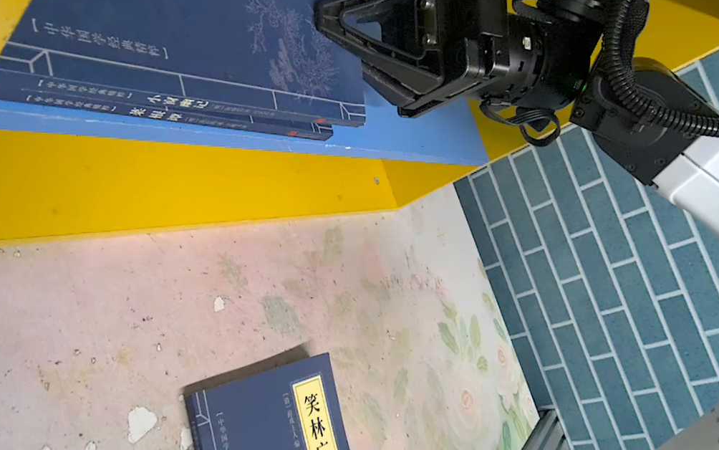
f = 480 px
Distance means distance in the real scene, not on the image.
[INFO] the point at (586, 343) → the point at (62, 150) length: 782 mm.
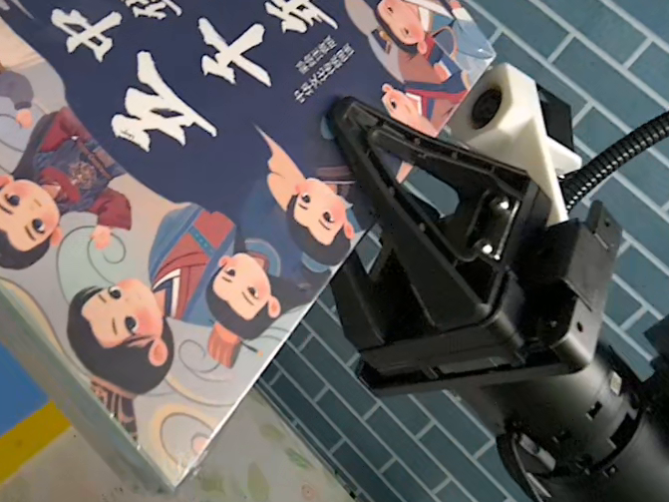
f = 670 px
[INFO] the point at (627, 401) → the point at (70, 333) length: 192 mm.
